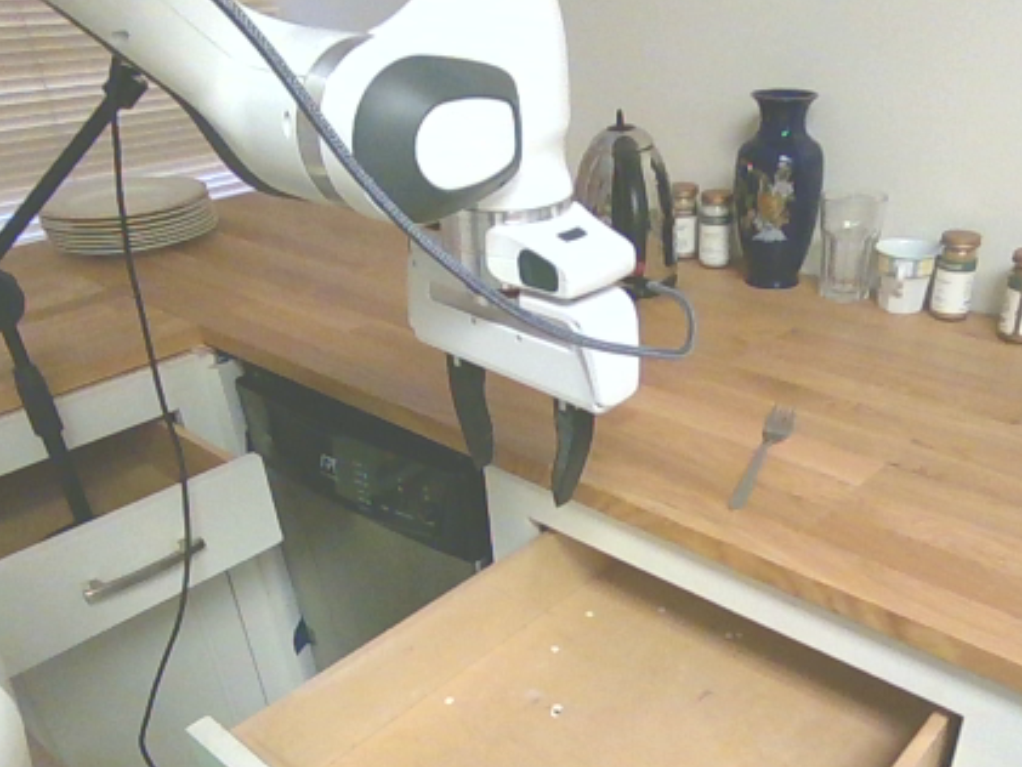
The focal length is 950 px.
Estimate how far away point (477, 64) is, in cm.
50.6
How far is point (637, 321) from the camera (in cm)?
61.4
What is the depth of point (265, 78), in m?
0.516
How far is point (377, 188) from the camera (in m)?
0.494
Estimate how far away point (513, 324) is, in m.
0.643
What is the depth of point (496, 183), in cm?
53.2
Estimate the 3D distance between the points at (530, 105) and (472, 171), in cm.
6.9
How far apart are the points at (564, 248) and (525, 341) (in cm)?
7.8
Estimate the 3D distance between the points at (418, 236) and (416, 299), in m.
0.045
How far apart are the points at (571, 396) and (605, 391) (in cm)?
3.5
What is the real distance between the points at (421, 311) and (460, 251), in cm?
10.9
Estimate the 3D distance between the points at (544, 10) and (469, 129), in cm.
9.6
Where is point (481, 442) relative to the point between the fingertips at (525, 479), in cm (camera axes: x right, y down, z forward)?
-3.5, -2.9, 0.5
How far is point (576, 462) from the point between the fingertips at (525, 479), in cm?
6.4
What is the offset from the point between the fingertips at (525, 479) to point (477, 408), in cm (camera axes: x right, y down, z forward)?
-3.6, -5.3, -1.2
